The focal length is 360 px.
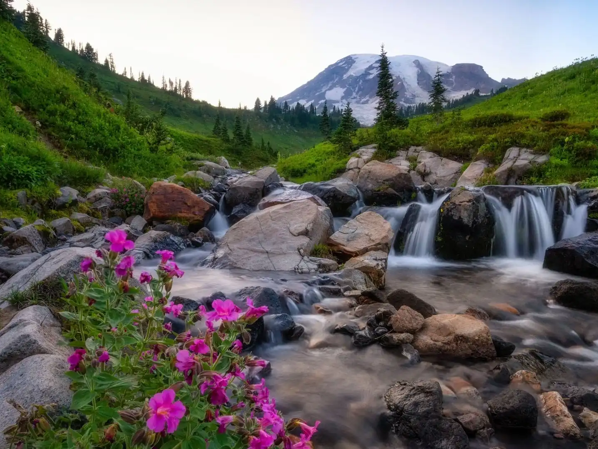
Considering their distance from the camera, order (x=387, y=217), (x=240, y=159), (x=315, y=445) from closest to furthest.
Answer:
1. (x=315, y=445)
2. (x=387, y=217)
3. (x=240, y=159)

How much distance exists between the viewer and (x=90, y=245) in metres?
8.62

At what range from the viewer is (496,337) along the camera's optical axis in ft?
19.4

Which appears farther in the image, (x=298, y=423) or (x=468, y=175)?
(x=468, y=175)

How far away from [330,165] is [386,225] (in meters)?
12.5

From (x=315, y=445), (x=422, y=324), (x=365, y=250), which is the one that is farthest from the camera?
(x=365, y=250)

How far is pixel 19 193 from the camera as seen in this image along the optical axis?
31.0ft

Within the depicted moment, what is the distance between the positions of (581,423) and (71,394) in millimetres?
5044

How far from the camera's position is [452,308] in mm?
7732

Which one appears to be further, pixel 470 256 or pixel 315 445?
pixel 470 256

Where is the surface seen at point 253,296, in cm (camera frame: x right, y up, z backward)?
(-80, -128, -649)

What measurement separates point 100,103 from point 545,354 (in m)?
24.0

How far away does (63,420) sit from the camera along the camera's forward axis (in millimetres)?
2072

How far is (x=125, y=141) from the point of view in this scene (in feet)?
57.1

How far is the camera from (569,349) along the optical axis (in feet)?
19.9

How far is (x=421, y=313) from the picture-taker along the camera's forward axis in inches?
256

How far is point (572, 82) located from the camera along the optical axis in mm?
30275

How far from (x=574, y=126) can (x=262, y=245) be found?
17.7 meters

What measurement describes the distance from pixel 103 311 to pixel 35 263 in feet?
11.6

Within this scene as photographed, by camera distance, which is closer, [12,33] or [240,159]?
[12,33]

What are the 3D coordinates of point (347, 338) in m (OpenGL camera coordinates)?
(0.81, -1.90, -6.08)

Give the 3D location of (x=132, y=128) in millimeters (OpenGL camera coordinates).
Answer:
(-9136, 5296, -20294)

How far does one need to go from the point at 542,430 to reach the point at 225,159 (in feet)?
127
